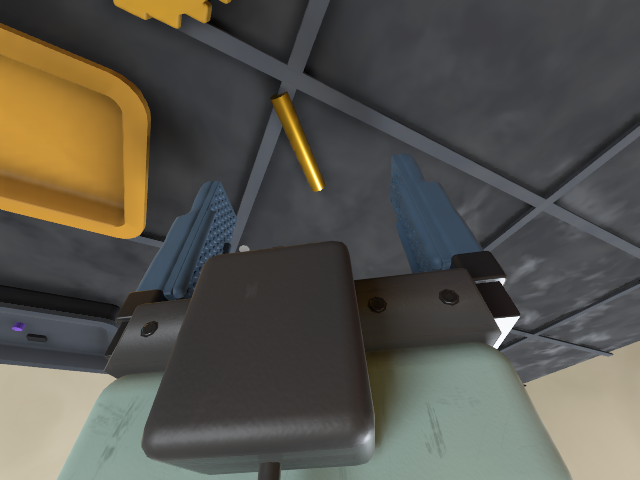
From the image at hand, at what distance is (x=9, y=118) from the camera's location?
5.69 inches

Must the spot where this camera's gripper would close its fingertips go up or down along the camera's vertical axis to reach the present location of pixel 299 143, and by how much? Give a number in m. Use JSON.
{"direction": "up", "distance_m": 0.026}

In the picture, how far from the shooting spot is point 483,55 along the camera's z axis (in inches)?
5.40

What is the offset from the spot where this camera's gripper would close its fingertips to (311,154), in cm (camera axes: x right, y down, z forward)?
(0.2, -2.2, 0.7)

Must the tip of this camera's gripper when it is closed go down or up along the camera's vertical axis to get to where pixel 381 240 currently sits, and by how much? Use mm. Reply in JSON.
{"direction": "down", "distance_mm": 29}

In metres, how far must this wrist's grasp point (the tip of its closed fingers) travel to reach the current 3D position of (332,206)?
0.047

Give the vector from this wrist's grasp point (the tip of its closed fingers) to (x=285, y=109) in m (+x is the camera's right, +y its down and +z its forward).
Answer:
(-0.011, -0.039, -0.014)

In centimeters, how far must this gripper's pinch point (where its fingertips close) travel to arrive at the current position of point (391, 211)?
7.9

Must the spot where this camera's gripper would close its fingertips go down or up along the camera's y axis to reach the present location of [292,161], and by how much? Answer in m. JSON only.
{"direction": "up", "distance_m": 0.021}

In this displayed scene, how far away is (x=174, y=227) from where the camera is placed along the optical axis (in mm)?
122

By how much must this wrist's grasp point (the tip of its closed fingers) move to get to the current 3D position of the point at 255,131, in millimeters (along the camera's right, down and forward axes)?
(-31, -34, 3)

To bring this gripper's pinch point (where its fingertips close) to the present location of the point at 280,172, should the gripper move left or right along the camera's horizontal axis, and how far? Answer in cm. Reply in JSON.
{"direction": "left", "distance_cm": 1.9}

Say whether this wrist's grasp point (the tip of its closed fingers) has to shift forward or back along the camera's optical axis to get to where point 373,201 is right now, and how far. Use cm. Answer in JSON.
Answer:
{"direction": "forward", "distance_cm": 4.3}

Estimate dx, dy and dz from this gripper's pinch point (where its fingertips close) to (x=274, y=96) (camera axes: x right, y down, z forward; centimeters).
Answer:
(-1.7, -4.6, -1.4)

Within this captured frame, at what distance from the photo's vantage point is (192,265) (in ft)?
0.349

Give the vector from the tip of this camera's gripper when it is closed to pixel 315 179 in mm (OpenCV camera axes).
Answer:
(4, -9, 16)

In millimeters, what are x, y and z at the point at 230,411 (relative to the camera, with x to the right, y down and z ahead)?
(-12, 23, 36)

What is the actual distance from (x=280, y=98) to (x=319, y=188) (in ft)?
0.190
